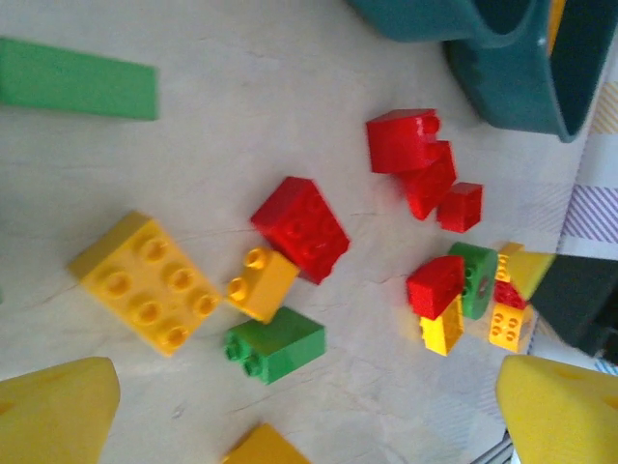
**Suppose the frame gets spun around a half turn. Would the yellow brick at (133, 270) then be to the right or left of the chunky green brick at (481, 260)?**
right

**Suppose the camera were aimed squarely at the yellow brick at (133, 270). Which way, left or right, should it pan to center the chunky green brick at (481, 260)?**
right

